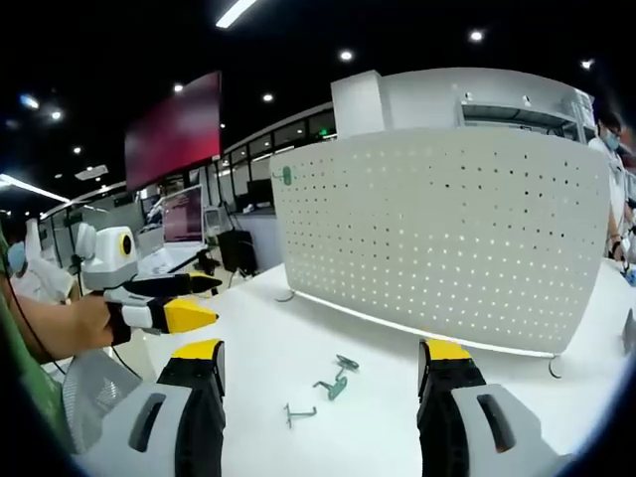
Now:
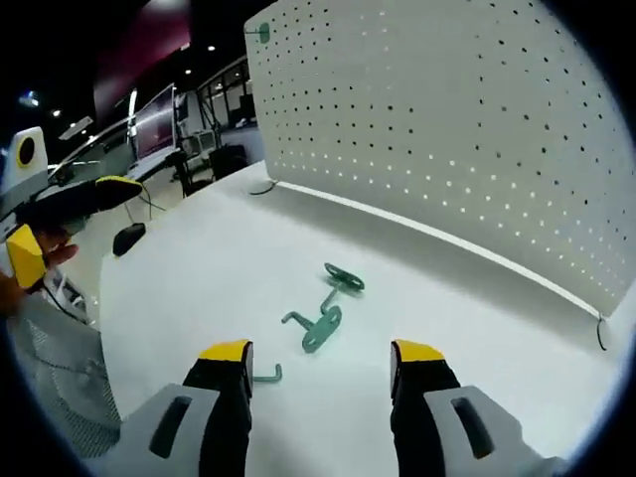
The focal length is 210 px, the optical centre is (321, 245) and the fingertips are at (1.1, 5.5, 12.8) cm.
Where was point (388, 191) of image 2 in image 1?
[384, 304]
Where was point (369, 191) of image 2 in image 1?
[370, 303]
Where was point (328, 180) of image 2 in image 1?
[337, 294]
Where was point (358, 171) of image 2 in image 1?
[359, 291]
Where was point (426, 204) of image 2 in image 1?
[410, 313]
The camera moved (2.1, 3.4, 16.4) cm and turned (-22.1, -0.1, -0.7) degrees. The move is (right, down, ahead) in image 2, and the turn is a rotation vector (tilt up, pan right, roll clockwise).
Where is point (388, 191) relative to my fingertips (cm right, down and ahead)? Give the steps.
Same point in image 1: (384, 304)
Lens distortion: too large to triangulate
Estimated depth ≈ 26.3 cm
Right of the camera ≈ 8.8 cm
Down from the camera ≈ -7.3 cm
From the fingertips = (right, down, depth) - fingertips = (8.8, -7.3, 26.3) - (1.1, 5.5, 12.8) = (7.7, -12.8, 13.5) cm
Would closing now pinch that exact spot? no
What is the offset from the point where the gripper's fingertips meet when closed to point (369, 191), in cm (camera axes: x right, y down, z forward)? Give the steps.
Same point in image 1: (370, 303)
Lens distortion: too large to triangulate
Estimated depth ≈ 28.3 cm
Right of the camera ≈ 6.7 cm
Down from the camera ≈ -7.7 cm
From the fingertips = (right, down, depth) - fingertips = (6.7, -7.7, 28.3) - (1.1, 5.5, 12.8) = (5.6, -13.2, 15.5) cm
Would closing now pinch that exact spot? no
